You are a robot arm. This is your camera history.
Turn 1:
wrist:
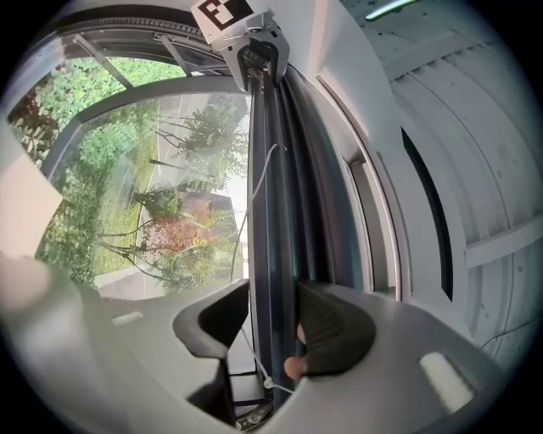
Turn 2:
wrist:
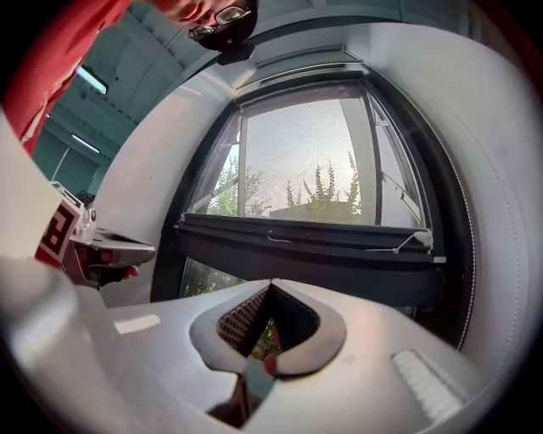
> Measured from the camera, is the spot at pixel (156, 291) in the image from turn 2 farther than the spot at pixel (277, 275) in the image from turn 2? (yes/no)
yes
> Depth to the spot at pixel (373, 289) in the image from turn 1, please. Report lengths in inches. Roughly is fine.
22
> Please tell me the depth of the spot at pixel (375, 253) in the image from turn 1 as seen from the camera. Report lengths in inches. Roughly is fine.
23
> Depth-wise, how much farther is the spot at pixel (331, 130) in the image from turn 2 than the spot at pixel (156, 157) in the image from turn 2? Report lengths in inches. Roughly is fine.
7
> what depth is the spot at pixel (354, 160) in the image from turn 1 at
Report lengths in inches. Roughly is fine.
28
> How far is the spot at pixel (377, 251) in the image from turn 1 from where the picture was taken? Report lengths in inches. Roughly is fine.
23
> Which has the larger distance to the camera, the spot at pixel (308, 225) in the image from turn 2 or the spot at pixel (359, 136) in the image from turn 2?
spot at pixel (359, 136) in the image from turn 2
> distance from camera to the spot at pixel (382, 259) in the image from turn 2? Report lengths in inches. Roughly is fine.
6
